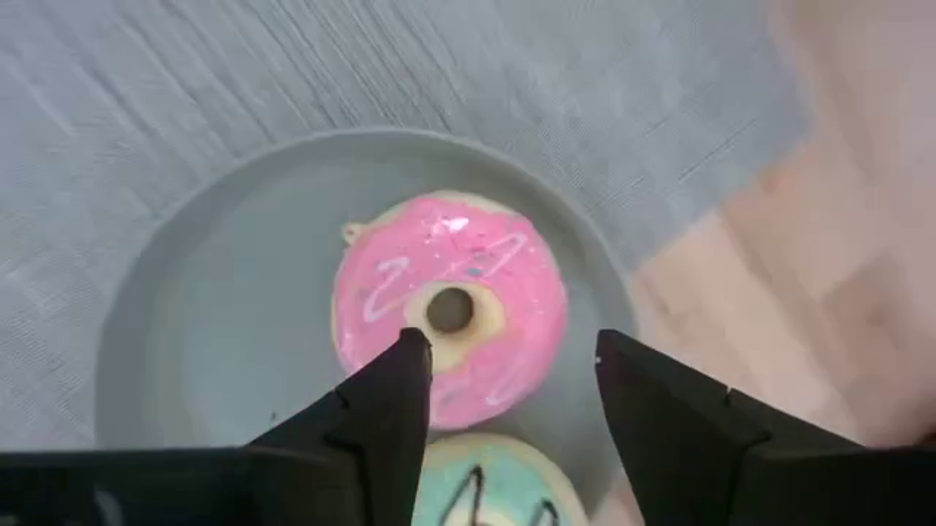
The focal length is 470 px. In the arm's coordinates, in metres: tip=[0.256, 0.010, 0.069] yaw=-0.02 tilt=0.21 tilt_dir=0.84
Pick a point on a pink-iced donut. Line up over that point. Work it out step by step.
Pink-iced donut: at (449, 271)
Going straight down, the gripper lands at: (483, 296)
Offset right in the image ≈ -0.010 m
Offset up in the image ≈ 0.009 m
Image right, in the arm's axes = (cos(yaw), sin(yaw)) = (cos(-0.02), sin(-0.02)) = (1.000, -0.020)
Image up, in the arm's axes = (-sin(yaw), cos(yaw)) = (0.020, 1.000)
Move = offset right × image right + offset up × image up = -0.010 × (1.000, -0.020) + 0.009 × (0.020, 1.000) = (-0.010, 0.009) m
New position = tip + move = (0.256, 0.010) + (-0.010, 0.009) = (0.246, 0.019) m
Length of the move = √((-0.010)² + 0.009²) = 0.013 m
Already lined up (within 0.02 m)? 0.013 < 0.02, so yes
